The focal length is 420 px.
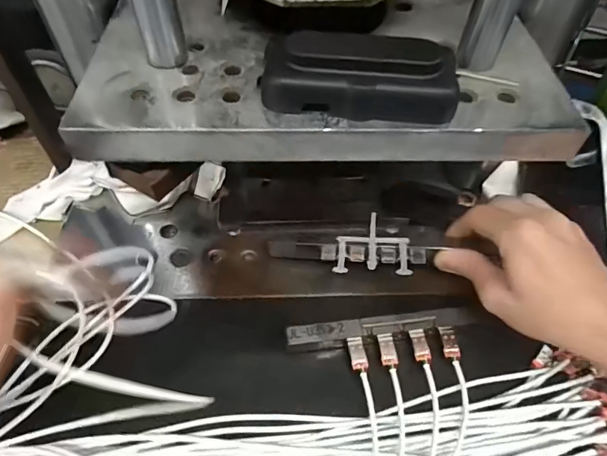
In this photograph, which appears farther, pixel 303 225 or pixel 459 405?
pixel 303 225

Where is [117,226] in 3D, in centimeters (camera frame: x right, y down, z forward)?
(-21.9, -0.2, 49.5)

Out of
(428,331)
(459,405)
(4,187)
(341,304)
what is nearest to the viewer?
(459,405)

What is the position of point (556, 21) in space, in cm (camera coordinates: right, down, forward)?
(18.0, -14.6, 29.8)

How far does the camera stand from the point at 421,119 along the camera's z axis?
0.736ft

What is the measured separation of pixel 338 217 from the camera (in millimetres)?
403

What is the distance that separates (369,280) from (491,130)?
7.68 inches

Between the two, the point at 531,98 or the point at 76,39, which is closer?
the point at 531,98

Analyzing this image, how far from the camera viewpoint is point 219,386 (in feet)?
1.150

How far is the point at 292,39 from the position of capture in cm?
22.4

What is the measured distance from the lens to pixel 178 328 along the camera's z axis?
13.55 inches

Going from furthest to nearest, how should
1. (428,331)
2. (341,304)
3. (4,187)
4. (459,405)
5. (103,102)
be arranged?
(4,187), (341,304), (428,331), (459,405), (103,102)

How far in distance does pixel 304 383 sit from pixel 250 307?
0.264ft

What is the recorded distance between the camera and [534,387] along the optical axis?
0.306m

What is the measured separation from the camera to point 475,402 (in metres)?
0.292

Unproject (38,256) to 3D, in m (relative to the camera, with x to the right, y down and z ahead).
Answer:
(-0.250, 0.027, 0.398)

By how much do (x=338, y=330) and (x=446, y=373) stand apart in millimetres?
85

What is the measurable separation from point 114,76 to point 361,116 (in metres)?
0.143

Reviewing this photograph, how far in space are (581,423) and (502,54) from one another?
0.816 ft

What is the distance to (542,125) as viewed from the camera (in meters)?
0.226

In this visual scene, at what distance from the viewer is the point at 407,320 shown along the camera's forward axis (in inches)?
12.96

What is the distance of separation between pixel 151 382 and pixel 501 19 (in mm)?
342

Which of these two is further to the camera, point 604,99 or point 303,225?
point 604,99
